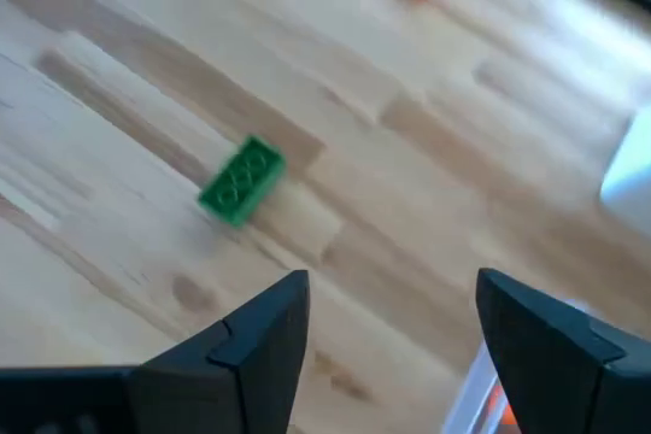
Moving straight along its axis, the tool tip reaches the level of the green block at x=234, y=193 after 17 cm.
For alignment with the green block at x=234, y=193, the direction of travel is left.
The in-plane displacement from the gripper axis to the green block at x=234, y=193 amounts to 10 cm left and 3 cm down.
